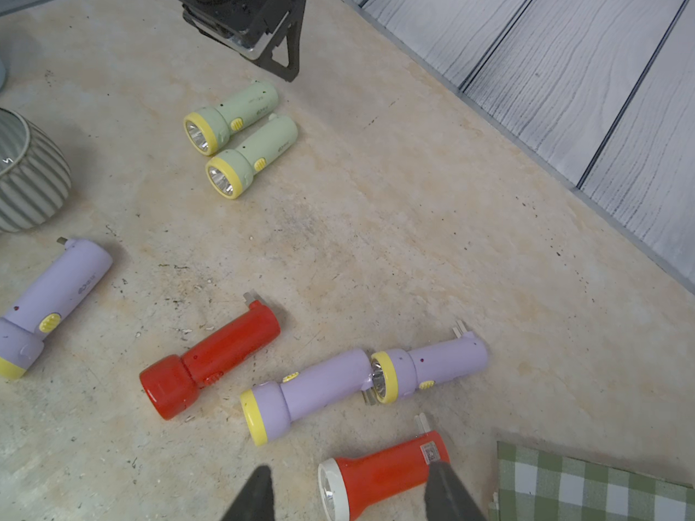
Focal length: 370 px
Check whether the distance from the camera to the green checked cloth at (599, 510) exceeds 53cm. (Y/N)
N

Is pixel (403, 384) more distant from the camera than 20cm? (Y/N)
Y

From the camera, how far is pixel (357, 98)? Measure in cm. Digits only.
52.9

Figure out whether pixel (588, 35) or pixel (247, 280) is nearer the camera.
pixel (247, 280)

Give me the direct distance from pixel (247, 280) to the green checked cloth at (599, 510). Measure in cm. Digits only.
39.9

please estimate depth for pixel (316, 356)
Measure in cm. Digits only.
37.3

